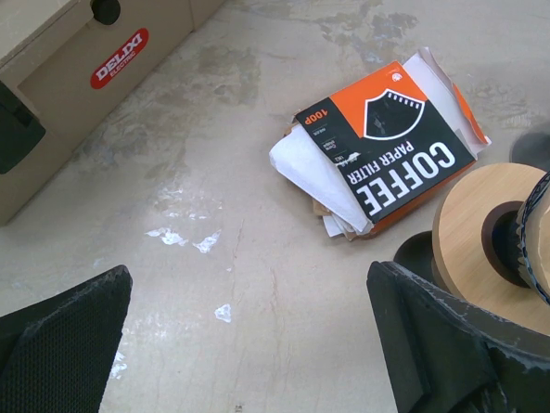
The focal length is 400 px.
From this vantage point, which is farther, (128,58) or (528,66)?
(528,66)

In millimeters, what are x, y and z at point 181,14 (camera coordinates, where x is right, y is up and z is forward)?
(-100, 204, 421)

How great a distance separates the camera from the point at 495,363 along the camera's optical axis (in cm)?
7.0

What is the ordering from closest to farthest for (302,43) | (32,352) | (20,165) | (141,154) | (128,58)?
1. (32,352)
2. (20,165)
3. (128,58)
4. (141,154)
5. (302,43)

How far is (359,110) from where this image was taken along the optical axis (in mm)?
394

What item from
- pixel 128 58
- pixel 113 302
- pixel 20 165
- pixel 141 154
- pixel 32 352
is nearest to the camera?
pixel 32 352

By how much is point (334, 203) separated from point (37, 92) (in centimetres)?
26.5

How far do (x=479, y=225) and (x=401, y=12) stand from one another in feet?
1.14

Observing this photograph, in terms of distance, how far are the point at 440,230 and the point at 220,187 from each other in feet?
0.75

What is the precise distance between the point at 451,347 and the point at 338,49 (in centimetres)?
45.2

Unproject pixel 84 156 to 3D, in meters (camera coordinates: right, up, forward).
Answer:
(-0.200, 0.053, 0.419)

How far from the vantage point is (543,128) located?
46.1 centimetres

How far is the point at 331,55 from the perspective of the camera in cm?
47.5

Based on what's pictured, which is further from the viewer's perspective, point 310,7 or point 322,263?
point 310,7

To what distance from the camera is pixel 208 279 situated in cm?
38.9

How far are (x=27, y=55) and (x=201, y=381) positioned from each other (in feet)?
0.97

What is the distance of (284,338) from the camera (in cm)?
37.7

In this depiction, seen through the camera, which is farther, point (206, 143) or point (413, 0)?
point (413, 0)

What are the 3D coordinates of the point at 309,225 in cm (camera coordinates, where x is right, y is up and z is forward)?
(3.5, -1.9, 41.2)

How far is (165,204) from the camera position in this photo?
40.9cm

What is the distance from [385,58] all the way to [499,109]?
0.15 metres

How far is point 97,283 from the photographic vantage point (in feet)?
0.39

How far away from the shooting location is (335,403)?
363 mm
